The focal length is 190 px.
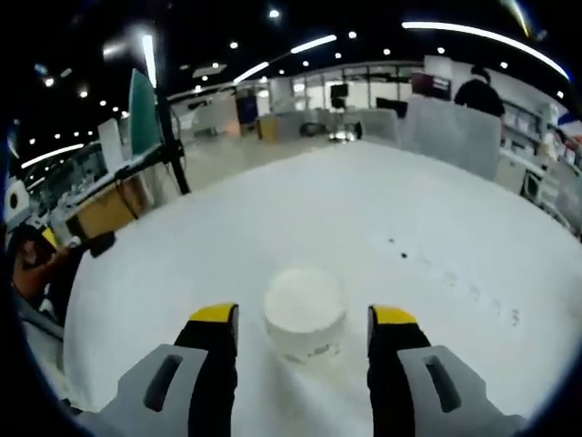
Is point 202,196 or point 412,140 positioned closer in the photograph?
point 202,196

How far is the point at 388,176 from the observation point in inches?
18.86

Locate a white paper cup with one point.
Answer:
(305, 312)

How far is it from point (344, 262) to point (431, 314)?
130 millimetres

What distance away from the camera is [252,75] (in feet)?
13.761

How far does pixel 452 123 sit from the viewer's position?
20.20 inches

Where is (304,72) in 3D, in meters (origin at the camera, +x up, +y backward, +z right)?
(4.200, -4.251, 0.110)

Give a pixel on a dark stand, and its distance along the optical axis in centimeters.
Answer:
(174, 155), 49.5 centimeters

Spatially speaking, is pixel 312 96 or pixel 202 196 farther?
pixel 312 96

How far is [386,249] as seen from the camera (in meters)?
0.251

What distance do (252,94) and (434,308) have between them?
5.876m

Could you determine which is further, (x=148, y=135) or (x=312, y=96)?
(x=312, y=96)

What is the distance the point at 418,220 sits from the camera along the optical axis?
0.299 m

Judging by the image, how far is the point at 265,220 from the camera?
339 millimetres

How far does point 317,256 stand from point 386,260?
3.68 inches

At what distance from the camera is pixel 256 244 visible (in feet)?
0.942

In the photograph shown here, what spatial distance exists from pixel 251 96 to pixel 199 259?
18.673 feet

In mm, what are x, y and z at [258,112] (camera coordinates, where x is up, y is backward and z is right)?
(3033, -4669, -1151)

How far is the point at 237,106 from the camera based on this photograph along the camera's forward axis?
453.3cm
